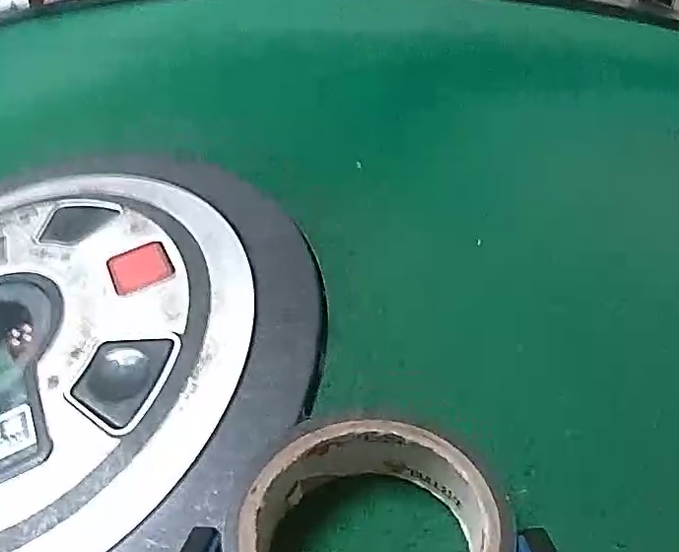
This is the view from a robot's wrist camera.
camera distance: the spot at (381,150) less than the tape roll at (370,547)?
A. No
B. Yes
A
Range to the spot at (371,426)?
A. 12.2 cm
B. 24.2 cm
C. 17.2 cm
A
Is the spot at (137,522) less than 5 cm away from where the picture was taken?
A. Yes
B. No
B
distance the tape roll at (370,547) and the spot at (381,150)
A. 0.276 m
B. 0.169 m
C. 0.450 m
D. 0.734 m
B
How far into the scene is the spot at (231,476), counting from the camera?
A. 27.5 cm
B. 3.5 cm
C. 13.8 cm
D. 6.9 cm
C
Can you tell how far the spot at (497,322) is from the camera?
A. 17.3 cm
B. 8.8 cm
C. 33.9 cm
A
